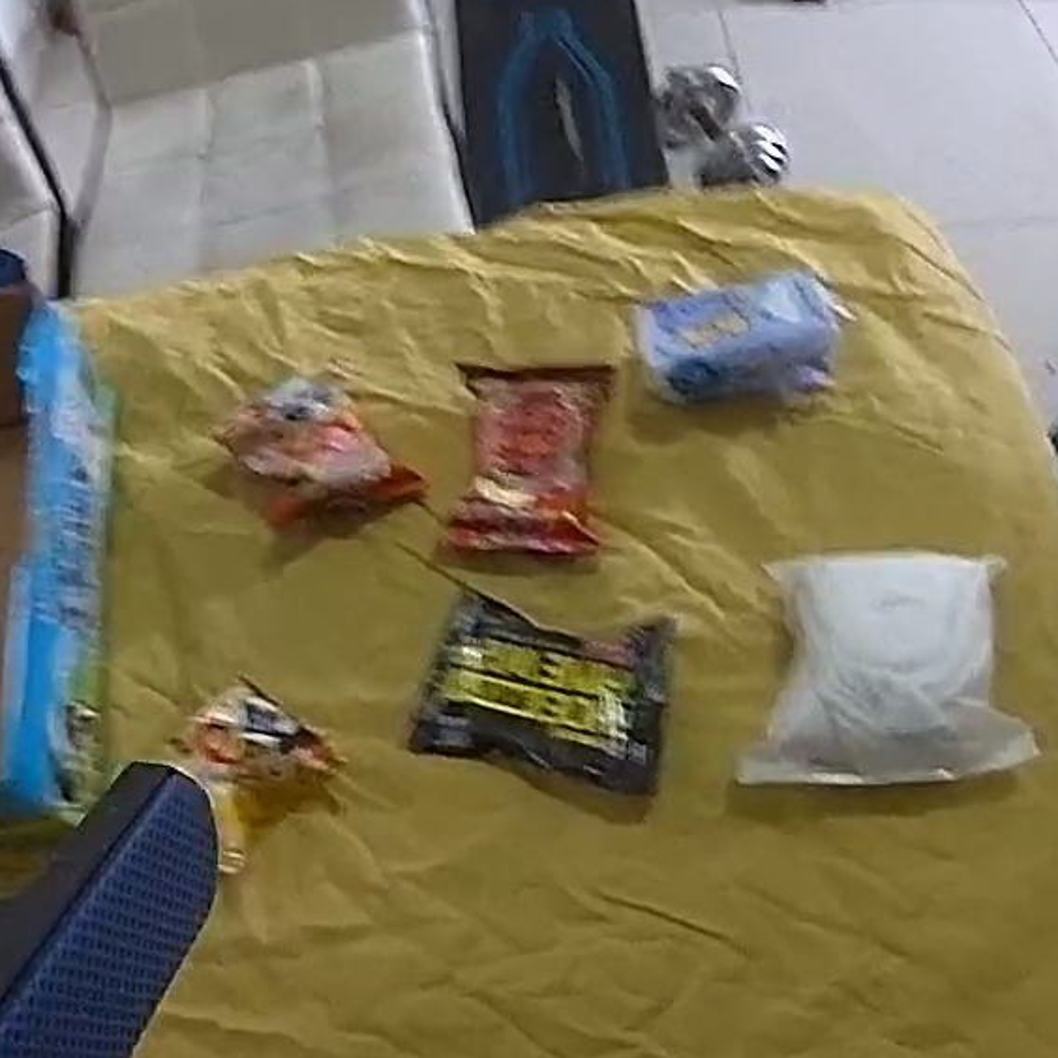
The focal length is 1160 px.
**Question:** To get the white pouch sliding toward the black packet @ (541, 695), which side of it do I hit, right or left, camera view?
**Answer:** right

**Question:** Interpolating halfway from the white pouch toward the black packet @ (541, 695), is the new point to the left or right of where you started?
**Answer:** left

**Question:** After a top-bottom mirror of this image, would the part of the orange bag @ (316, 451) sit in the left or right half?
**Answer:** left

